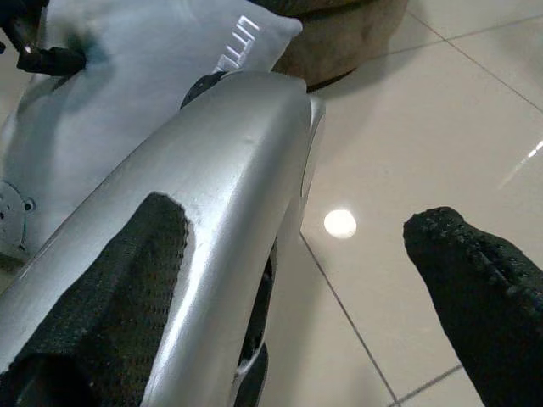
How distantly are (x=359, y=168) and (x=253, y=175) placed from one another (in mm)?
487

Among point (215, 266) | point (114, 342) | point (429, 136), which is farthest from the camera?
point (429, 136)

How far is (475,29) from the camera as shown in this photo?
857mm

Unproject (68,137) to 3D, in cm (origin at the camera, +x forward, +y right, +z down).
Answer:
(33.3, -19.3, -6.2)

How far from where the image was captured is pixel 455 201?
0.56 m

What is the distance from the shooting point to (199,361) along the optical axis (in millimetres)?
95

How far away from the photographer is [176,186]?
12.2cm

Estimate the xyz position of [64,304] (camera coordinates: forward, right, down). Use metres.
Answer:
(0.061, -0.036, 0.018)

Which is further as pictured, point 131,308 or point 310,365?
point 310,365

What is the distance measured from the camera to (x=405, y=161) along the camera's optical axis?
605 mm

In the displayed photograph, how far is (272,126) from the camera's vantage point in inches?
6.22

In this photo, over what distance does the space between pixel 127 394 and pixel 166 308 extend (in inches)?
1.00

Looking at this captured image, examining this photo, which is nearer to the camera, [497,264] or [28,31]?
[497,264]

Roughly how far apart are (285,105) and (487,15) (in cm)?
100.5

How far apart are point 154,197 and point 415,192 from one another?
0.55m

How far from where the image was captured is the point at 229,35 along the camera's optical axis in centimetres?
35.2

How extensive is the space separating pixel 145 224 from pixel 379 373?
43.3 centimetres

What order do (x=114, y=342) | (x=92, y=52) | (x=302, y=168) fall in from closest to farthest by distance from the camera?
(x=114, y=342)
(x=302, y=168)
(x=92, y=52)

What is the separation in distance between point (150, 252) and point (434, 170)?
613mm

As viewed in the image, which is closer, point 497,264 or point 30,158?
point 497,264

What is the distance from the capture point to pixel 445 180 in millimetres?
586

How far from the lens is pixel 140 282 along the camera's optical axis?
0.07m

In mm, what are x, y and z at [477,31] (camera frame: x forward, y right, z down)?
(853, 522, -425)
